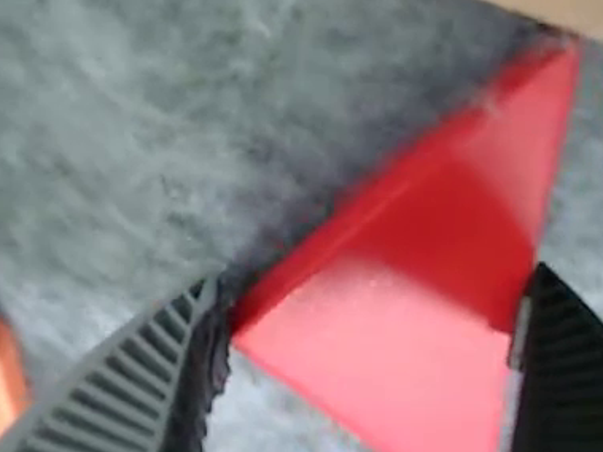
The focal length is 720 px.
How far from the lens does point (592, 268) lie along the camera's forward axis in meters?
0.125

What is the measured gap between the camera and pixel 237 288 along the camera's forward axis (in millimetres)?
125

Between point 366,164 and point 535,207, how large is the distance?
0.027m

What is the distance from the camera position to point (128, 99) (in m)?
0.104

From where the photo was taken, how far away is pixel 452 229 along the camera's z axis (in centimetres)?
11.4

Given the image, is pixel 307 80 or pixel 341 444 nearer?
pixel 307 80

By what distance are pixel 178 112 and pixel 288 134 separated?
1.7cm

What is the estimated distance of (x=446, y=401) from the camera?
13.3cm

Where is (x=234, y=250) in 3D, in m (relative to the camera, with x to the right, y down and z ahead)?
(-0.011, 0.004, 0.120)

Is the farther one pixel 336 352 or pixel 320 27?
pixel 336 352

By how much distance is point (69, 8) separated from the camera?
9.7cm

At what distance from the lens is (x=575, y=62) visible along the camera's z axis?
10.3 centimetres

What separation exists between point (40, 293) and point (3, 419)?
2.4 cm

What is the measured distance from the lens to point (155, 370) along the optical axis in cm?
10.2

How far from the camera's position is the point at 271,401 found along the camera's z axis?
5.10 inches

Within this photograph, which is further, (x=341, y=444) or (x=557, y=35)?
(x=341, y=444)

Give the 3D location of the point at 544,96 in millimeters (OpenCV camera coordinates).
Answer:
(36, -19, 104)

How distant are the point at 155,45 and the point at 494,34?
0.164ft

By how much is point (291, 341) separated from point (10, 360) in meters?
0.047

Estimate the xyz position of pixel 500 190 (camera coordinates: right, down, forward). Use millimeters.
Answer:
(31, -6, 111)

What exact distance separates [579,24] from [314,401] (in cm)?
7.6
